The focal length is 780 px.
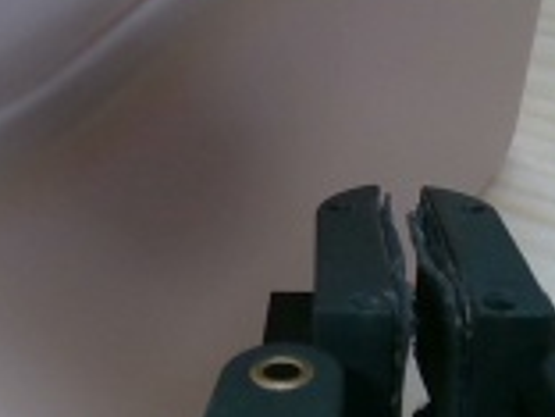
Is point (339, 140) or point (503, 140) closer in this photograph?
point (339, 140)

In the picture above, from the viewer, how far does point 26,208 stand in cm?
9.2

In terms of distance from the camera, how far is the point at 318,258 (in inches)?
3.51

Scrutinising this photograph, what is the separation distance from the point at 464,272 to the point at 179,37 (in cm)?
3.8

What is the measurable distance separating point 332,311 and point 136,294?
26 millimetres

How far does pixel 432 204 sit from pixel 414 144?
0.159ft

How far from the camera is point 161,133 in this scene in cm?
8.0

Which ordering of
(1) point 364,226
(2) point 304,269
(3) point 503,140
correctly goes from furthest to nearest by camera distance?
(3) point 503,140 > (2) point 304,269 > (1) point 364,226

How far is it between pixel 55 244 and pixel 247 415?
0.029 metres

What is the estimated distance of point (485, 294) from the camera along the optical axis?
0.258ft

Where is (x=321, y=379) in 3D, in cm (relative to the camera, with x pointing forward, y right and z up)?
(7.1, 0.4, -1.6)

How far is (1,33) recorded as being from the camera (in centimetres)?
8.2

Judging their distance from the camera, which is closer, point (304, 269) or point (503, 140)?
point (304, 269)

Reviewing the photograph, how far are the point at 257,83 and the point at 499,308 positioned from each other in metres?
0.036

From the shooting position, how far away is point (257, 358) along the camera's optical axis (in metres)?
0.075

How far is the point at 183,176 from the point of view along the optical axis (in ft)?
0.280

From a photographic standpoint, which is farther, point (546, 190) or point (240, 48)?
point (546, 190)

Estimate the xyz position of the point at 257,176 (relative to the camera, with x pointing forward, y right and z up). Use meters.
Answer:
(0.095, -0.002, 0.004)

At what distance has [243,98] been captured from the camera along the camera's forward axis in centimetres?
8.6

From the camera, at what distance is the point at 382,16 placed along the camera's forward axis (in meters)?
0.102

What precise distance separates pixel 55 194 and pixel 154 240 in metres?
0.015

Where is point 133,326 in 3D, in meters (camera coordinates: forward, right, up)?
(0.096, -0.017, -0.014)

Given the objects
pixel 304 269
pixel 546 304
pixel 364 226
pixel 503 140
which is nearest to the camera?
pixel 546 304
